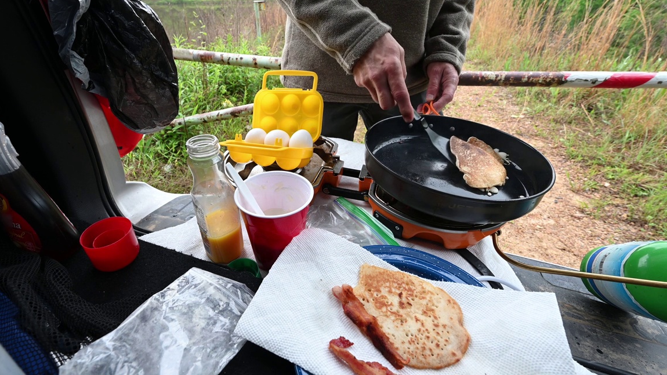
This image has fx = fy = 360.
Quick one: depth of the yellow egg carton, in centimetres?
=> That's 57.0 cm.
At what distance from the camera does the black frying pan appear, in centimetres?
=> That's 46.9 cm.
At what distance from the camera does the glass bottle of orange juice located at (x=214, y=200) appear, in centimetres?
=> Roughly 38.9 cm.
What's the depth of the point at (x=105, y=270) in this frame, in centimetres?
=> Close to 37.3 cm.
Does the white paper towel appear closer to the camera than the plastic zip bag located at (x=350, y=223) in this picture? Return a boolean.
=> True
I'd like to know which is nearer the camera: the point at (x=289, y=113) or the point at (x=647, y=266).
=> the point at (x=647, y=266)
How far is the point at (x=58, y=88) from me, looking through this camera, in centimetres?
=> I'd say 44.1 cm.
